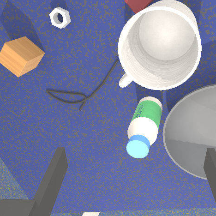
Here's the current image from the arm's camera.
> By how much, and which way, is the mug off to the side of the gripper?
For the mug: 0.036 m to the right.
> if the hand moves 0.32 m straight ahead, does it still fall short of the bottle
No
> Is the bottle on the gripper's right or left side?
From what I can see, right.
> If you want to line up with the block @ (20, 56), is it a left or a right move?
Going by the photo, left.
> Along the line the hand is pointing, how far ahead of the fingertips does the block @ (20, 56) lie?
Still 0.246 m.
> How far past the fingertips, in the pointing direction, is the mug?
Something like 0.254 m.
